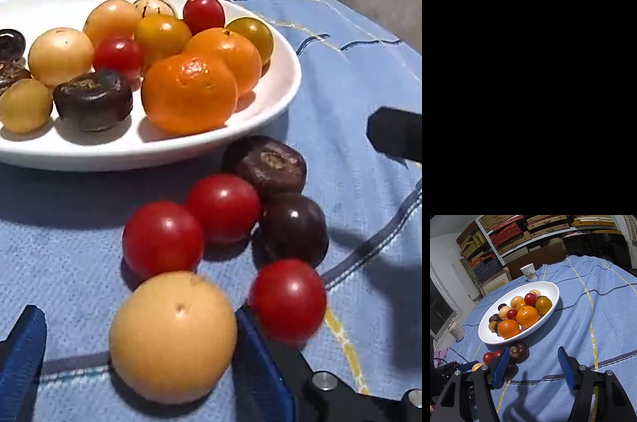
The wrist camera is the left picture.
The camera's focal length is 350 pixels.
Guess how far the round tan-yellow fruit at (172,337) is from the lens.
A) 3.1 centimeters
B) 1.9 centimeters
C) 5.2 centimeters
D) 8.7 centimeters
D)
